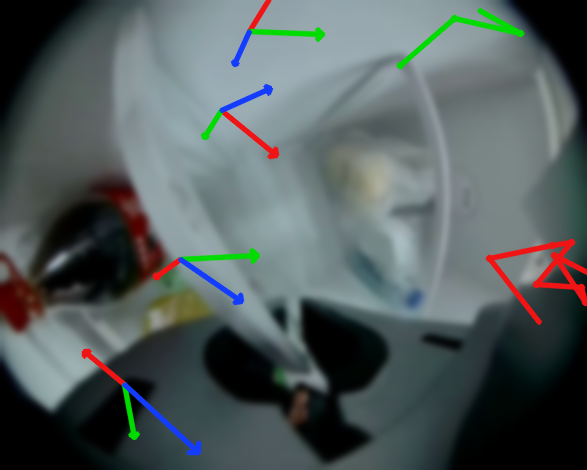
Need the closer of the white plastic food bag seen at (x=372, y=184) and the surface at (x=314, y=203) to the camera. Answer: the white plastic food bag seen at (x=372, y=184)
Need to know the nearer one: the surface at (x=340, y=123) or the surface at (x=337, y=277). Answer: the surface at (x=340, y=123)
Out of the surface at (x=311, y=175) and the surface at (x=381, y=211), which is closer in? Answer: the surface at (x=381, y=211)
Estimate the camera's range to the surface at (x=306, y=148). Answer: 31.3 cm
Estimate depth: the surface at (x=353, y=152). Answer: 21.2 cm
